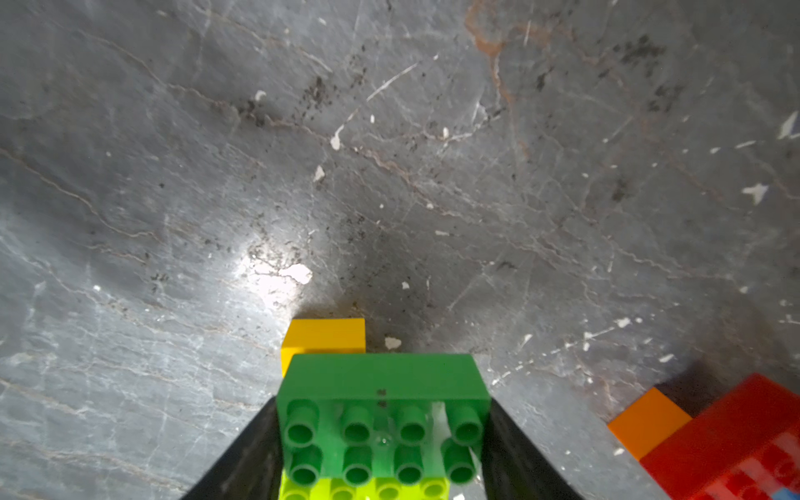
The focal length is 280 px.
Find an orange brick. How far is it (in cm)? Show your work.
Pixel: (647, 421)
Endpoints: (622, 443), (673, 402)
Apparent size = √((673 - 622)² + (443 - 402)²) = 65 px
Physical size ≈ 3.2 cm
Distance = focal length · physical size / apparent size = 280 · 3.2 / 65 = 13.8 cm
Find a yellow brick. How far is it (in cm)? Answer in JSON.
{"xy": [325, 335], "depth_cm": 11.5}
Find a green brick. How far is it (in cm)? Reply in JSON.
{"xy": [381, 380], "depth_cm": 9.6}
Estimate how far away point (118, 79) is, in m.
0.09
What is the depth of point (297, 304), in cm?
12.0
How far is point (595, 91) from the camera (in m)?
0.10
